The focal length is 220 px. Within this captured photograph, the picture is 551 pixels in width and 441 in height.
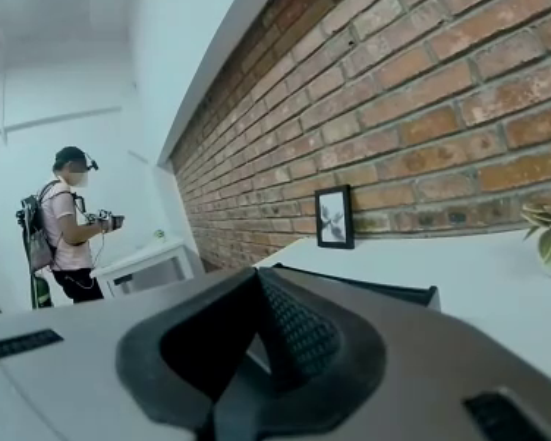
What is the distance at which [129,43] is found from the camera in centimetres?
167.8

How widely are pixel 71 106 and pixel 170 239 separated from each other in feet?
5.668

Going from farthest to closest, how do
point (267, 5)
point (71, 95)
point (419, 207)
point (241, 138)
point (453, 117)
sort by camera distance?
point (71, 95), point (241, 138), point (267, 5), point (419, 207), point (453, 117)

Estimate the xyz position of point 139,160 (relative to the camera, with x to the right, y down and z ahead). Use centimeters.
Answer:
(-133.1, -53.6, 188.9)

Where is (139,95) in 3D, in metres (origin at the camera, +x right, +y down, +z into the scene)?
(-1.357, -1.172, 1.721)

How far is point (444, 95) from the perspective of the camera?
28.8 cm

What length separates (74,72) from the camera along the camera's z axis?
1.416 meters

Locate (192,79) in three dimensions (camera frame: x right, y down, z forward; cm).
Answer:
(-32.0, -52.6, 69.5)

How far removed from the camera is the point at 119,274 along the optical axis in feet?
3.885

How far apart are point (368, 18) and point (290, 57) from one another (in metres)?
0.242

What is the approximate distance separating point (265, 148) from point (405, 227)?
0.497 meters

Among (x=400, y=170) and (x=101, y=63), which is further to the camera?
(x=101, y=63)

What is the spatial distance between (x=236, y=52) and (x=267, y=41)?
0.624 feet

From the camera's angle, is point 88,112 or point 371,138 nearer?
point 371,138

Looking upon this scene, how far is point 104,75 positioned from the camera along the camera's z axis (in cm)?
160.2

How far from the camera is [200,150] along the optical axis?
123.4 centimetres

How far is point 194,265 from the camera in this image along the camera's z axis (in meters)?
2.115

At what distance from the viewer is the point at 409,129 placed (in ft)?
1.192

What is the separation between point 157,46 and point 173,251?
1267mm

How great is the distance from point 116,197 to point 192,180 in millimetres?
921

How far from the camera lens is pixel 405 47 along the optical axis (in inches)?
11.52

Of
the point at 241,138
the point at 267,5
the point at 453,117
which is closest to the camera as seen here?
the point at 453,117

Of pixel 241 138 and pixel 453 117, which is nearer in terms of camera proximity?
pixel 453 117
